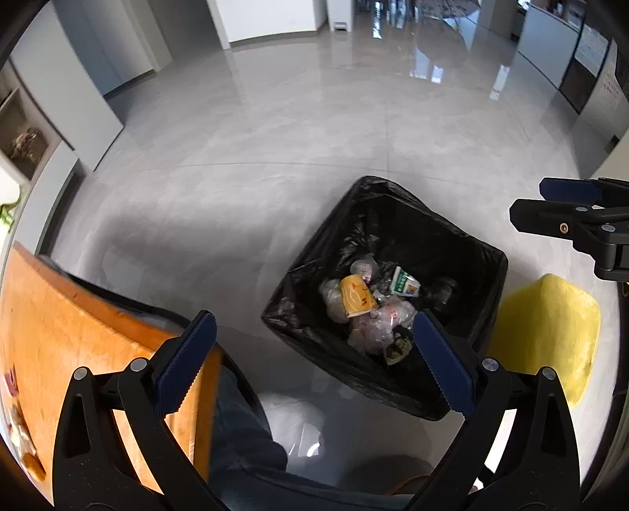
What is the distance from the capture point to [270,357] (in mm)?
520

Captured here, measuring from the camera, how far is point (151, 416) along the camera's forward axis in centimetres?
4.4

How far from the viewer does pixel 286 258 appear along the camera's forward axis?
602 mm

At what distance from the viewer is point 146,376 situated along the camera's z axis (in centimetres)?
6.0
